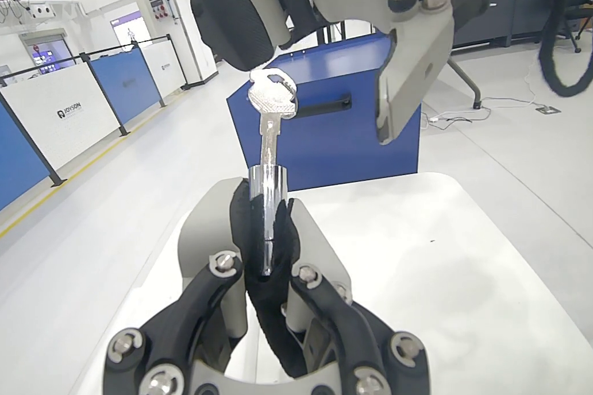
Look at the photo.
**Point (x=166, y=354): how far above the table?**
27.4 cm

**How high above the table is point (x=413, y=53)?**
31.5 cm

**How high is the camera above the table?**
33.3 cm

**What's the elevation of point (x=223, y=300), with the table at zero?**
26.9 cm

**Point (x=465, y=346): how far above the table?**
0.0 cm

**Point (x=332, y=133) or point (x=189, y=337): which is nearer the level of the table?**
Point (x=332, y=133)

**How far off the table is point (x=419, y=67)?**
31.0 cm

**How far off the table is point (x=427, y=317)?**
0.0 cm

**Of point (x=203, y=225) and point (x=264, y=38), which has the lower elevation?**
Point (x=203, y=225)

